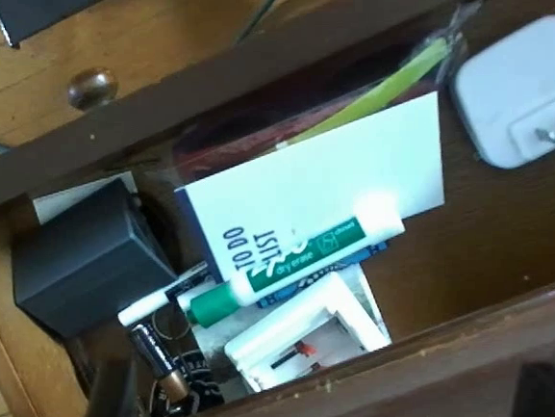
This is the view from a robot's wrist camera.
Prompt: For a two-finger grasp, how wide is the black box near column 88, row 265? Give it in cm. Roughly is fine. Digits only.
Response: 8

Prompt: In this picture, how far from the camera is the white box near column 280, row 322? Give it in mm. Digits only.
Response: 359

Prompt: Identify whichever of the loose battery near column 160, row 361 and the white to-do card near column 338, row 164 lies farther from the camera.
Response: loose battery

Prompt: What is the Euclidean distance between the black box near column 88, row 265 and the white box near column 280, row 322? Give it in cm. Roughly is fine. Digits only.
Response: 10

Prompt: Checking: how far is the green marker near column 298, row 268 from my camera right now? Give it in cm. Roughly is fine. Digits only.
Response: 36

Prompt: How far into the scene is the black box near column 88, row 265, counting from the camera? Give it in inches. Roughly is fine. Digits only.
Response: 14

